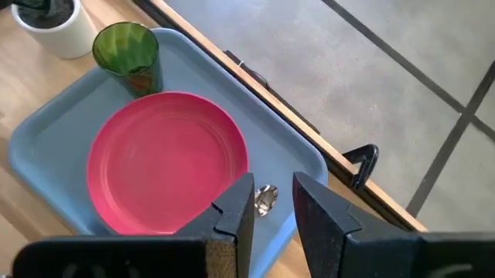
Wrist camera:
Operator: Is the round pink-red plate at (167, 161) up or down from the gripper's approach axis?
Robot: You'd move down.
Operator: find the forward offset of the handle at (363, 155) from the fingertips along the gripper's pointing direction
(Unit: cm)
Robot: Looks like 34.9cm.
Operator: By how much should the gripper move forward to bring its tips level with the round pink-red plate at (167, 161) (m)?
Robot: 0.294m forward.
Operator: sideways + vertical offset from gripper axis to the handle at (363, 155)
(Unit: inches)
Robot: Shift 8.1in right and 5.7in down.
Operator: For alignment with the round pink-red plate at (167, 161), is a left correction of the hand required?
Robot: yes
